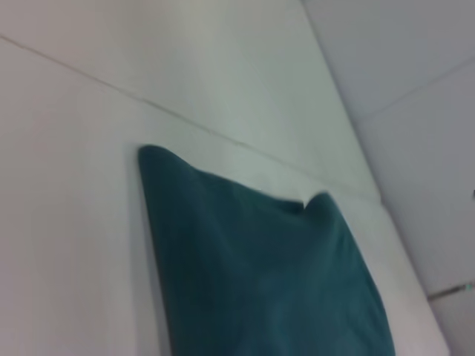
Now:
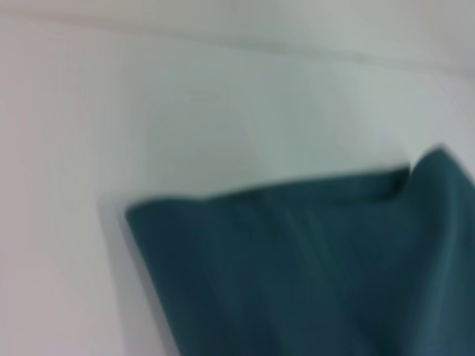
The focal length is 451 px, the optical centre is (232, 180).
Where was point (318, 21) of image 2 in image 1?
[213, 99]
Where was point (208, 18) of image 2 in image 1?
[120, 68]
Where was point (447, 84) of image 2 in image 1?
[303, 181]
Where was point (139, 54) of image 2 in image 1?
[49, 80]
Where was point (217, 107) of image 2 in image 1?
[113, 148]
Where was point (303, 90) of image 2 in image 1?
[191, 154]
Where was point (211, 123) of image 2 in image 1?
[103, 162]
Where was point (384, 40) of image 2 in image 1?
[262, 131]
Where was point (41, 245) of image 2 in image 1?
out of view
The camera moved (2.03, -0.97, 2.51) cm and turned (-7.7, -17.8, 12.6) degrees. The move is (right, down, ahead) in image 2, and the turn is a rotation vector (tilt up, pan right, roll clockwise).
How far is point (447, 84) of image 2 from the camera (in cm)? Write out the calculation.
Match in image 1: (303, 181)
Lens distortion: small
Without the rotation = (303, 181) rotated by (7.7, 17.8, -12.6) degrees = (451, 83)
Parallax in x = 451 - 447 = 4 px, too small to triangulate
Depth by eye ~ 51.7 cm
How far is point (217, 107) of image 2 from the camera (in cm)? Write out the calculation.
Match in image 1: (113, 148)
Lens distortion: small
Without the rotation = (113, 148) rotated by (7.7, 17.8, -12.6) degrees = (244, 100)
Parallax in x = 244 - 217 = 27 px
Pixels from centre = 244 - 232 = 12 px
Depth = (focal length * move right - pixels from centre * move ahead) / parallax = (451 * 2.03 - 12 * 2.51) / 27 = (915.53 - 30.12) / 27 = 885.41 / 27 = 32.8 cm
